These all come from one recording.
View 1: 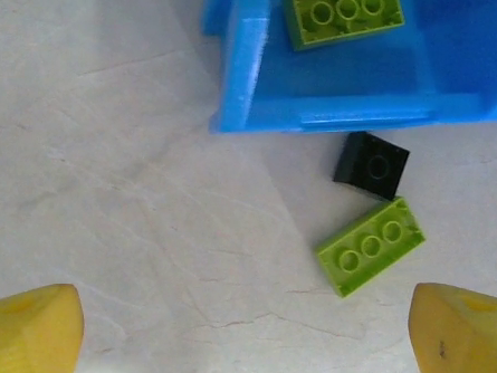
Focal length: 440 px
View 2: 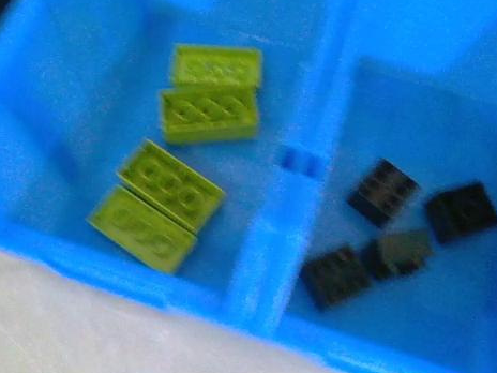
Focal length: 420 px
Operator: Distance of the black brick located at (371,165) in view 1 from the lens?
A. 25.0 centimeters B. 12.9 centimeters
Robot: A
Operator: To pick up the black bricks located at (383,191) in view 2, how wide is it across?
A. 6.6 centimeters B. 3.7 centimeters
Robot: B
